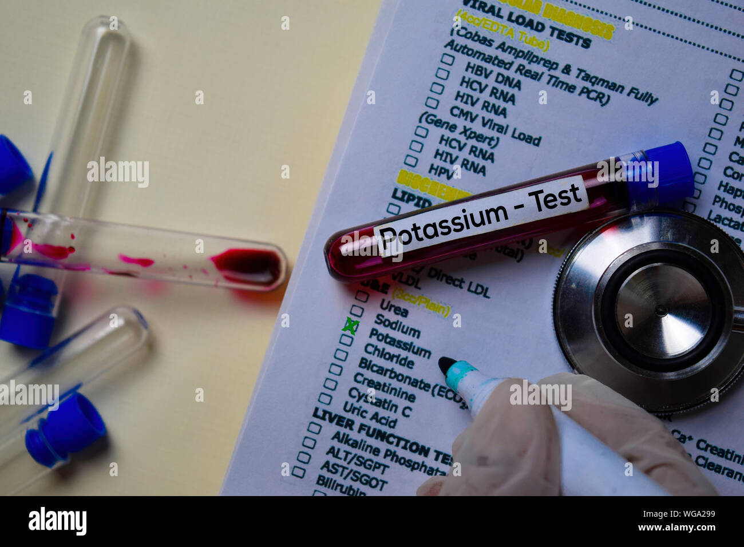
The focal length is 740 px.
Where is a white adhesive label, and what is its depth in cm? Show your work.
Location: (483, 215)
Edges: (377, 240), (585, 190)
Size in the image = √((585 − 377)² + (240 − 190)²) = 214 px
Physical size ≈ 4.8 cm
Depth = focal length × physical size / size in the image = 740 × 4.8 / 214 = 16.6 cm
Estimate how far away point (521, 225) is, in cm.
16.5
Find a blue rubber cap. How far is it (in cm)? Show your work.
Location: (64, 431)
Edges: (31, 455), (95, 409)
Size in the image = √((95 − 31)² + (455 − 409)²) = 79 px
Physical size ≈ 1.9 cm
Depth = focal length × physical size / size in the image = 740 × 1.9 / 79 = 17.8 cm
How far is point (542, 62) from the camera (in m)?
0.17
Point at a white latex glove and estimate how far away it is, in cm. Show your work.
Location: (537, 448)
Edges: (452, 450), (677, 441)
Size in the image = √((677 − 452)² + (450 − 441)²) = 225 px
Physical size ≈ 4.8 cm
Depth = focal length × physical size / size in the image = 740 × 4.8 / 225 = 15.8 cm
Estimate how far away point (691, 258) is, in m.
0.17
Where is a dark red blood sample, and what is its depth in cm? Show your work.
Location: (248, 265)
Edges: (210, 259), (280, 269)
Size in the image = √((280 − 210)² + (269 − 259)²) = 71 px
Physical size ≈ 1.7 cm
Depth = focal length × physical size / size in the image = 740 × 1.7 / 71 = 17.7 cm
